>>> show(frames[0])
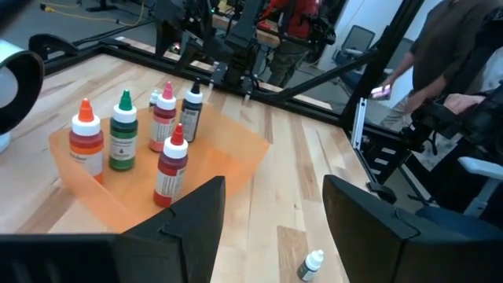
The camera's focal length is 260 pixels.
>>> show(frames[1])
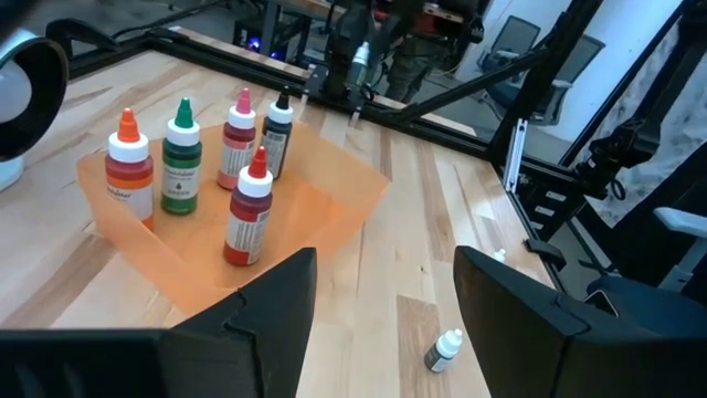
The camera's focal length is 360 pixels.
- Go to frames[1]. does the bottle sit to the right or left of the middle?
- left
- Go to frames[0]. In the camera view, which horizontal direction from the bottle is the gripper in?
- right
